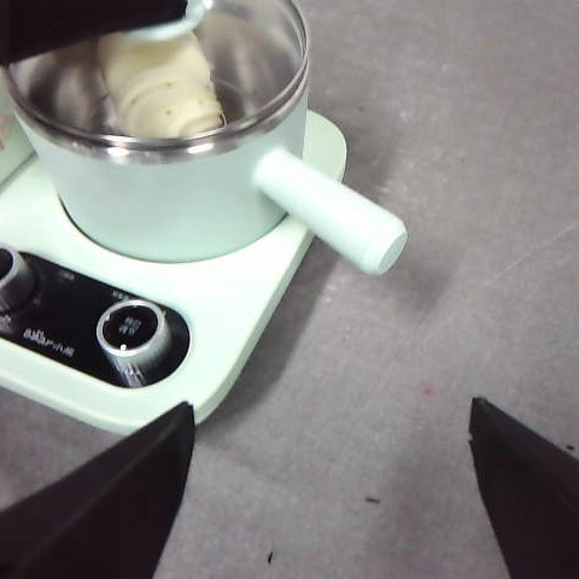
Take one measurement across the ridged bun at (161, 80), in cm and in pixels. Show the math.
Real span ≈ 5.9 cm
Opposite edges: (110, 96), (210, 67)
Apparent span = sqrt((210 - 110)^2 + (96 - 67)^2) = 104 px
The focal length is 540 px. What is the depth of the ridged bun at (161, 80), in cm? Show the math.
Distance = focal length * real span / apparent span = 540 * 5.9 / 104 = 30.6 cm
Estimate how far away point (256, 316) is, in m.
0.302
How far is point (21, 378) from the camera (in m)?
0.270
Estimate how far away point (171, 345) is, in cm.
28.2
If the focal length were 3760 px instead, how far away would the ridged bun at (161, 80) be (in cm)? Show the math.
Distance = focal length * real span / apparent span = 3760 * 5.9 / 104 = 213.3 cm
